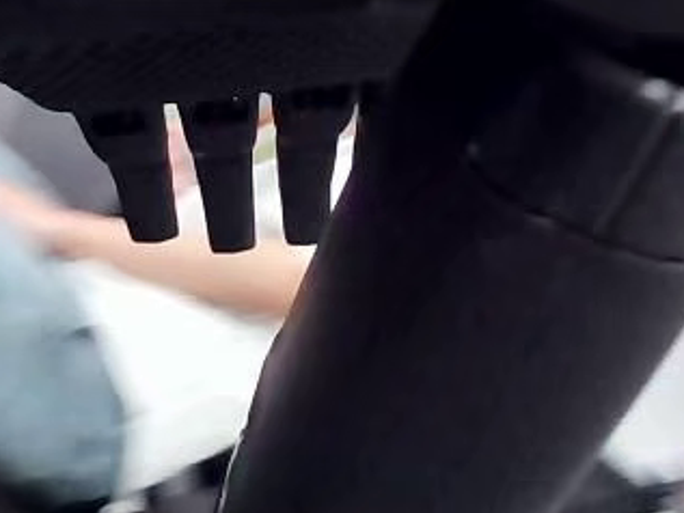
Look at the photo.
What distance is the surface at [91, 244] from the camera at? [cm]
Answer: 59.0 cm
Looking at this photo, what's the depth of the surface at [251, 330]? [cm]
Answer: 64.2 cm
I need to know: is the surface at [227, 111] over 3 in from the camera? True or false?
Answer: true
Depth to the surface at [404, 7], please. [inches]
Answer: 2.4 in
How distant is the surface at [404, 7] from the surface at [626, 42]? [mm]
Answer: 20 mm
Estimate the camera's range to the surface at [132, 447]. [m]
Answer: 0.544 m
